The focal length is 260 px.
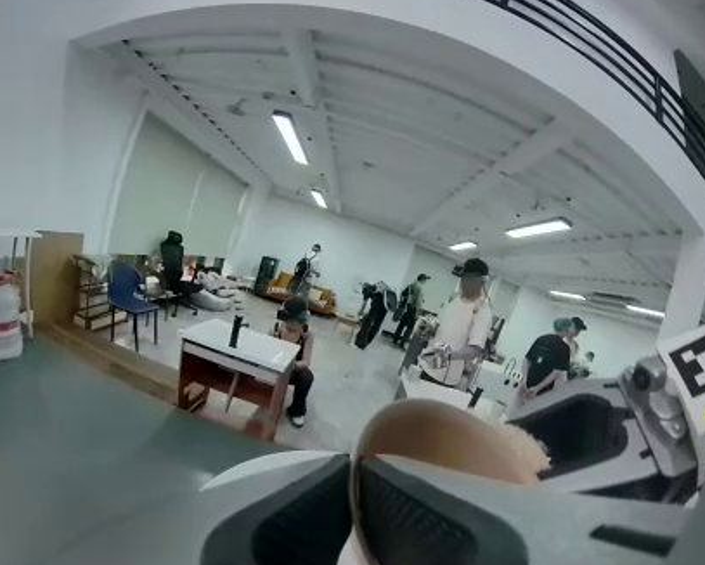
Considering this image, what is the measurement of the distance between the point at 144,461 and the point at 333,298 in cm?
469.6

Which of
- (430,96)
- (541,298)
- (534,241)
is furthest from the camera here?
(541,298)

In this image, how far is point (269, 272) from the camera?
5553 millimetres

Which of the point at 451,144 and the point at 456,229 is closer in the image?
the point at 451,144

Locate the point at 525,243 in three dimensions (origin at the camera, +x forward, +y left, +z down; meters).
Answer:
(4.464, -3.244, -0.836)

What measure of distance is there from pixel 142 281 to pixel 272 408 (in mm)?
2878

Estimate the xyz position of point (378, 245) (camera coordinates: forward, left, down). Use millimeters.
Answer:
(5437, -533, -779)

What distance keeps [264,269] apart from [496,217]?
4.554 metres

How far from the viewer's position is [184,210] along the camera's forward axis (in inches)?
151.75

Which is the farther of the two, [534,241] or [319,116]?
[534,241]

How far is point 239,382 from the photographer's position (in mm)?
1486

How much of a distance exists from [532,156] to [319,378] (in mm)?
3091

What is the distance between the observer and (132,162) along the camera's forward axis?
2471mm

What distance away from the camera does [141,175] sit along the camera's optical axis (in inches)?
105.90

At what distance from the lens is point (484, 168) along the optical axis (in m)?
2.721

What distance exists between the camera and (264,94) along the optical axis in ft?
8.219

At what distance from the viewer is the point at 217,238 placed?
5.174 m

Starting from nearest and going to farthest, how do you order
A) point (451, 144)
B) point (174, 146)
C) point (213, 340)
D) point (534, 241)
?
1. point (213, 340)
2. point (451, 144)
3. point (174, 146)
4. point (534, 241)

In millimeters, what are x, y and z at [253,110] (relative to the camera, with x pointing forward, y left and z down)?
(2976, 1209, -2200)

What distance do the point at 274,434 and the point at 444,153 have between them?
322.5 cm

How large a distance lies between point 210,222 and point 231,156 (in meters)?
1.289

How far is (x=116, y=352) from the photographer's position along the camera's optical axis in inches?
66.95

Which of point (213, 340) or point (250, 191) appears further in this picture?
point (250, 191)
